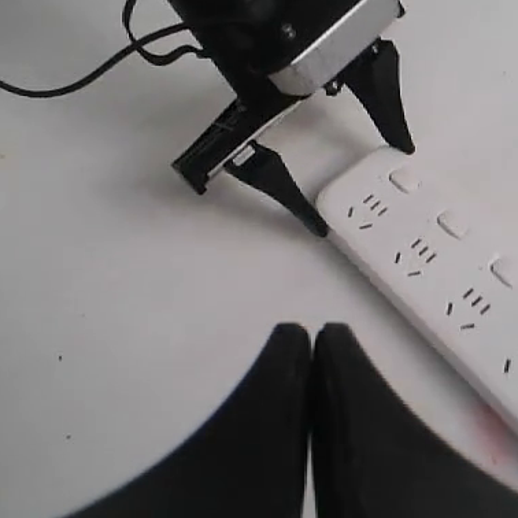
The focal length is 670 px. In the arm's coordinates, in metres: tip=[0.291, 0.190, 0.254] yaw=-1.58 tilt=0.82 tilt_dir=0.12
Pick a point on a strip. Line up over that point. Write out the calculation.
Strip: pixel (483, 315)
Where the gripper would land: (365, 501)
Offset right in the picture ≈ 0.068 m
Offset up in the picture ≈ 0.093 m
Picture right, in the arm's axes = (cos(yaw), sin(yaw)) = (cos(-1.58), sin(-1.58)) = (-0.009, -1.000)
Picture up, in the arm's axes = (-sin(yaw), cos(yaw)) = (1.000, -0.009)
Move = offset right × picture right + offset up × picture up = 0.068 × (-0.009, -1.000) + 0.093 × (1.000, -0.009) = (0.092, -0.069) m
New position = tip + move = (0.291, 0.190) + (0.092, -0.069) = (0.383, 0.121) m
Distance to move = √(0.092² + (-0.069)²) = 0.115 m
Lined up to begin with (within 0.02 m)? 0.115 ≥ 0.02, so no
